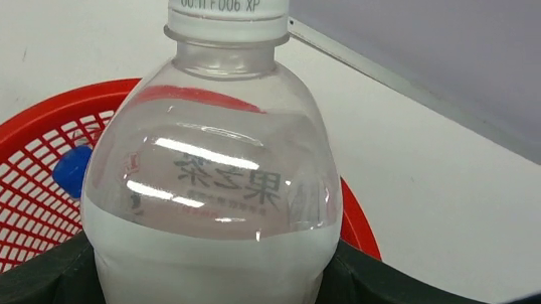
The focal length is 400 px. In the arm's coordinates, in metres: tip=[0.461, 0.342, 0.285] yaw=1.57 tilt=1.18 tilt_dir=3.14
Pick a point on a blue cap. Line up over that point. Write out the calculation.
Blue cap: at (68, 173)
Spot straight below the gripper: (209, 221)
Error right in the picture ≈ -0.084 m
Error up in the picture ≈ 0.043 m
Picture right, in the arm's axes = (cos(yaw), sin(yaw)) = (cos(1.57), sin(1.57)) = (0.001, 1.000)
Picture up, in the arm's axes = (-sin(yaw), cos(yaw)) = (-1.000, 0.001)
Move = error right × picture right + error up × picture up = -0.084 × (0.001, 1.000) + 0.043 × (-1.000, 0.001) = (-0.043, -0.084) m
Target = tip + move = (0.461, 0.342) + (-0.043, -0.084) = (0.418, 0.258) m
Distance to move = √((-0.043)² + (-0.084)²) = 0.094 m
Lined up already (within 0.02 m)? 0.094 ≥ 0.02, so no
